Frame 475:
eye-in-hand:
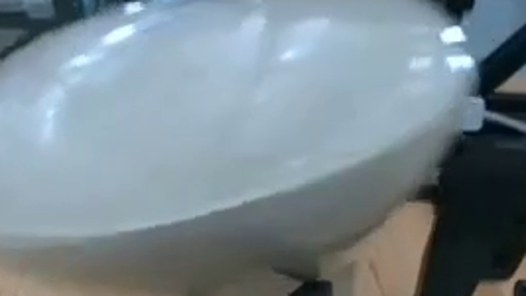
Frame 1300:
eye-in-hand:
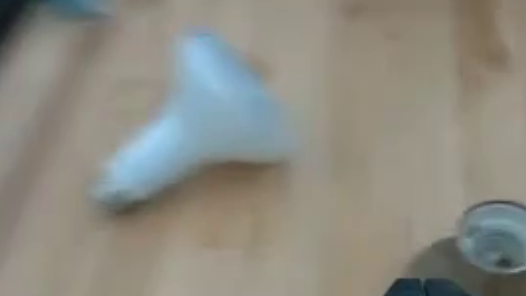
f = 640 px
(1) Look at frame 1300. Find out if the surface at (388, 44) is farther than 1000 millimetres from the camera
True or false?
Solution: false
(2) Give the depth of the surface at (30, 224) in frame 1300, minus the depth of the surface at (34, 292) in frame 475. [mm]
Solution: 64
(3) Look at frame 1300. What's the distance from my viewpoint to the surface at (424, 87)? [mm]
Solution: 448
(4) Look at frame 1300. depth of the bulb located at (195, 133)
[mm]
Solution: 403
